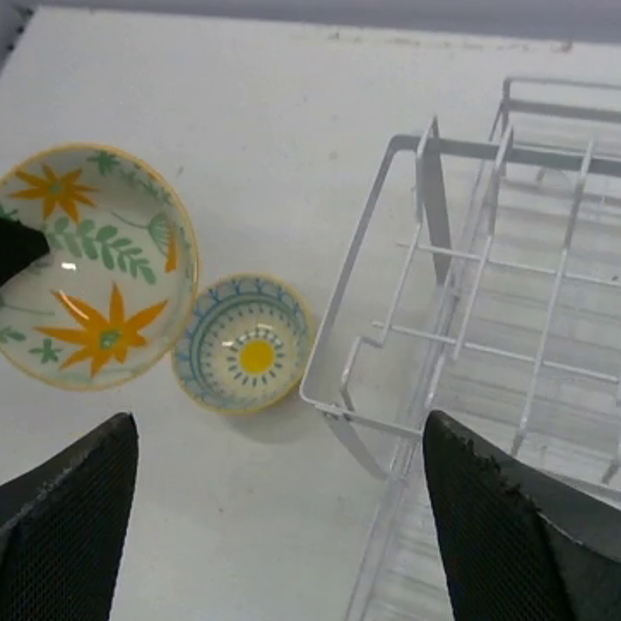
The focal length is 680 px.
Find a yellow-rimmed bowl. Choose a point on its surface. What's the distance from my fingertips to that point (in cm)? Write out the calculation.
Where the fingertips would meet: at (281, 415), depth ≈ 14.9 cm
Yellow-rimmed bowl: at (89, 319), depth ≈ 36.4 cm
Forward = object depth − fingertip depth = 36.4 − 14.9 = 21.5 cm
Right of the fingertips ≈ -10.5 cm
Down from the fingertips ≈ -2.6 cm
Distance = √(forward² + right² + down²) = √(21.5² + (-10.5)² + (-2.6)²) = 24.1 cm
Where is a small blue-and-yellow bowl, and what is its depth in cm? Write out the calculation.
Pixel: (245, 344)
Edges: (216, 409), (275, 280)
Apparent span = √((275 − 216)² + (409 − 280)²) = 142 px
Actual span ≈ 11.9 cm
Depth = focal length × actual span ÷ apparent span = 680 × 11.9 ÷ 142 = 57.0 cm
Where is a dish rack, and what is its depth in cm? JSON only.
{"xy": [591, 279], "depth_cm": 54.3}
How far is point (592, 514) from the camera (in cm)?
8.8
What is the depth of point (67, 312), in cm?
36.1
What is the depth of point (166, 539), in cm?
56.3
